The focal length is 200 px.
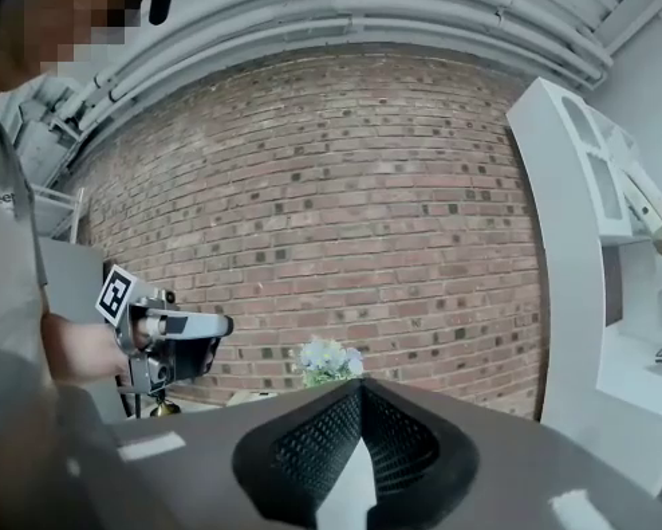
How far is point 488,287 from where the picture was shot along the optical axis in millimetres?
618

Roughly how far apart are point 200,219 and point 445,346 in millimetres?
1107

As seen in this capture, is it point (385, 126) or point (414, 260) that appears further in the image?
point (385, 126)

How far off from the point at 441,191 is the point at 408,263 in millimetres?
319

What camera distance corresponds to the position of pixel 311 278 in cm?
71.6

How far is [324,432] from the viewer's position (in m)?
0.067

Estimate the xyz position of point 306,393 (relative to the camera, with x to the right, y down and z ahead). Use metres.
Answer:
(-0.014, 0.062, 0.088)

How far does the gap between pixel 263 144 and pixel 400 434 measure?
3.276 feet

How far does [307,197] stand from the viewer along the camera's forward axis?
29.47 inches

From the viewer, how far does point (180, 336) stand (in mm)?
214

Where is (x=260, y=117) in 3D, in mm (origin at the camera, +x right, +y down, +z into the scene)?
(-342, -677, 828)

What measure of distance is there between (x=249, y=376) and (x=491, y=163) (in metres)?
1.334

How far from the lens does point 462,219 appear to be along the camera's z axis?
659mm

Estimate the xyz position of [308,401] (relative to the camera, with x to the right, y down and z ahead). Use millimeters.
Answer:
(-11, 59, 78)

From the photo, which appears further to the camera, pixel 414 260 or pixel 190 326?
pixel 414 260

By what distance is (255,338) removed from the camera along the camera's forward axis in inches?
28.52

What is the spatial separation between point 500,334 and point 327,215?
81.7cm

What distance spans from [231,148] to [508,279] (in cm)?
130.1

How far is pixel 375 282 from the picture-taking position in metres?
0.683

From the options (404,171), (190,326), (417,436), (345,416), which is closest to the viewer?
(417,436)

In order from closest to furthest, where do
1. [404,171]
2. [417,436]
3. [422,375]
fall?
[417,436]
[422,375]
[404,171]

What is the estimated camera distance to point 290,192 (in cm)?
76.1

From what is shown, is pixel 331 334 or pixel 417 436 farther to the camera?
pixel 331 334
